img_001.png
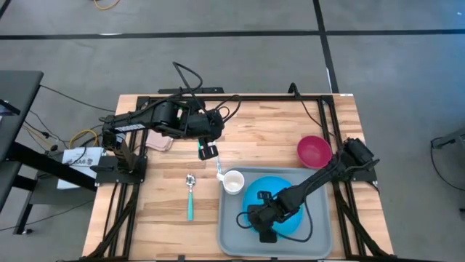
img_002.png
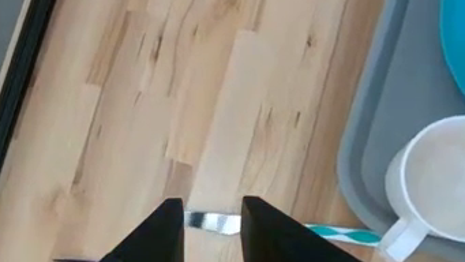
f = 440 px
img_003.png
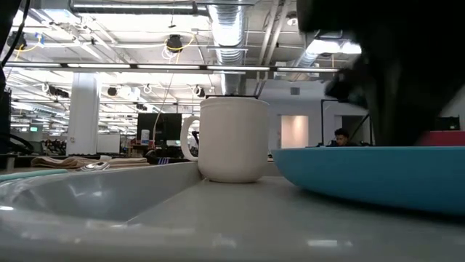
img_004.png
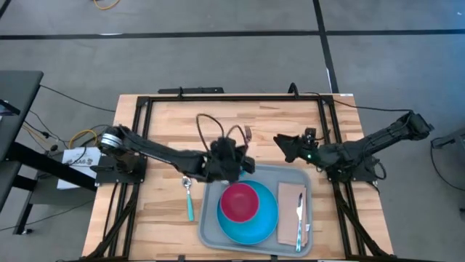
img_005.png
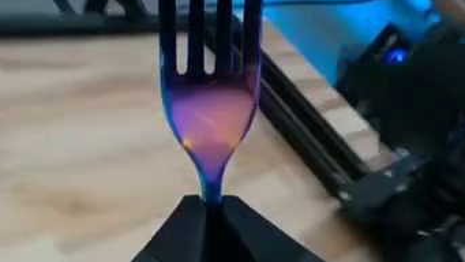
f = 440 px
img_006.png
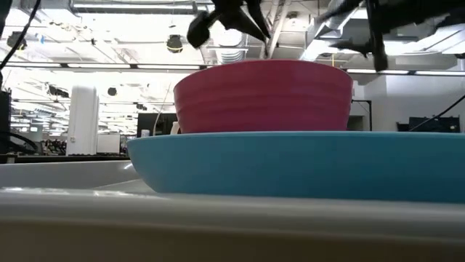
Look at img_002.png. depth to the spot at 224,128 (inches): 17.5
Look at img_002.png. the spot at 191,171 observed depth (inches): 17.5
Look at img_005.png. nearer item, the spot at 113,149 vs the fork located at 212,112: fork located at 212,112
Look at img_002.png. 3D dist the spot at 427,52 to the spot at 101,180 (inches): 13.4
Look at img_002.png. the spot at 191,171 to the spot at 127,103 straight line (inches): 4.1
